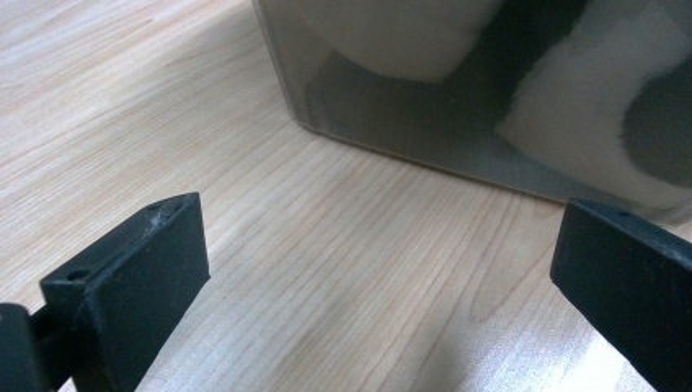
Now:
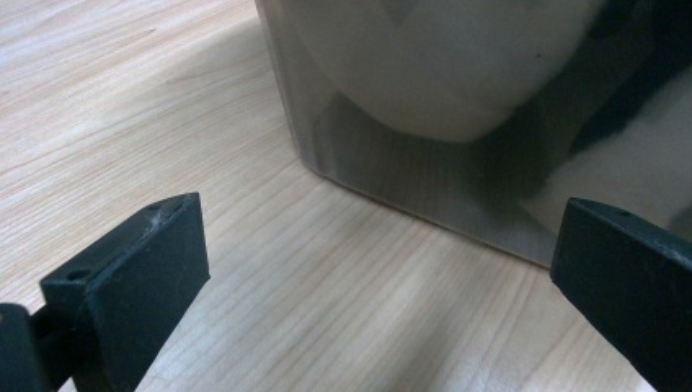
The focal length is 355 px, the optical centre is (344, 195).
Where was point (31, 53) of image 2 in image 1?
[40, 49]
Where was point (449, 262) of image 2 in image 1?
[437, 197]
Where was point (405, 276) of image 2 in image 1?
[396, 212]
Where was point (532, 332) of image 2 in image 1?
[517, 251]
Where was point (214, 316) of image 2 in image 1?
[223, 257]
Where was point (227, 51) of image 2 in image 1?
[220, 33]
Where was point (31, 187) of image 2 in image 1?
[51, 162]
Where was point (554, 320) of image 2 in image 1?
[537, 240]
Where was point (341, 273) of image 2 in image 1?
[337, 214]
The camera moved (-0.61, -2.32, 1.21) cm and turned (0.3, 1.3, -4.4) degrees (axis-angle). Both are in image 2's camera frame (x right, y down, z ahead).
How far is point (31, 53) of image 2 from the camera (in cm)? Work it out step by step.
Same point in image 1: (40, 49)
Lens distortion: small
Without the rotation = (40, 49) rotated by (-0.3, -1.3, 4.4) degrees = (39, 25)
Disparity in y = 25 - 53 = -28 px
Pixels from centre = 25 - 195 = -170 px
Depth = (focal length * move down - pixels from centre * move ahead) / disparity = (355 * (-2.32) - (-170) * 1.21) / (-28) = (-823.6 - (-205.7)) / (-28) = -617.9 / (-28) = 22.1 cm
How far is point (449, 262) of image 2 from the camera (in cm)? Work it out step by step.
Same point in image 1: (437, 197)
Lens distortion: small
Without the rotation = (437, 197) rotated by (-0.3, -1.3, 4.4) degrees = (428, 206)
Disparity in y = 206 - 262 = -56 px
Pixels from centre = 206 - 195 = 11 px
Depth = (focal length * move down - pixels from centre * move ahead) / disparity = (355 * (-2.32) - 11 * 1.21) / (-56) = (-823.6 - 13.31) / (-56) = -836.91 / (-56) = 14.9 cm
